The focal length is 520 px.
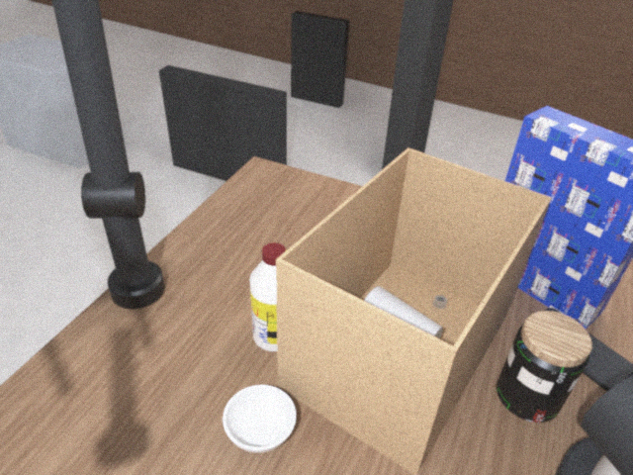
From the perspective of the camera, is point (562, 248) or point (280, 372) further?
point (562, 248)

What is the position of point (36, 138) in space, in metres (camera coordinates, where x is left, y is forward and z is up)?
(1.350, 2.521, 0.479)

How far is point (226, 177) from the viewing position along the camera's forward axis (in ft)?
8.06

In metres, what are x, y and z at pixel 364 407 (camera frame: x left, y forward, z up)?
(-0.054, 0.585, -0.190)

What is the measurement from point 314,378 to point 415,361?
0.16 meters

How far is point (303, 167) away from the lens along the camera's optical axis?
260.0 cm

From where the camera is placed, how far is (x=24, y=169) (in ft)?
8.17

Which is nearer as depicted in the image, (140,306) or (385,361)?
(385,361)

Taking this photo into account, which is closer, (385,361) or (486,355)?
(385,361)

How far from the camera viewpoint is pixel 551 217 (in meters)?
0.75

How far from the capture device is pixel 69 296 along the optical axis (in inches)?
73.27

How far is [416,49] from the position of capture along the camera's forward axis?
2.07 metres

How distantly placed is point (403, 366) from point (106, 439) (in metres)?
0.36

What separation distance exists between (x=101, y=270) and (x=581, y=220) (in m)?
1.72

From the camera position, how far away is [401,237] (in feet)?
2.71

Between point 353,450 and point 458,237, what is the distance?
0.33m

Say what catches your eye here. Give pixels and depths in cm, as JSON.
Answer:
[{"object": "bowl", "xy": [259, 419], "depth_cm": 63.9}, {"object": "box", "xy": [578, 211], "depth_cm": 71.1}, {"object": "jar", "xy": [543, 365], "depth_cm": 59.0}]

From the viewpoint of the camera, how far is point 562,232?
741 mm
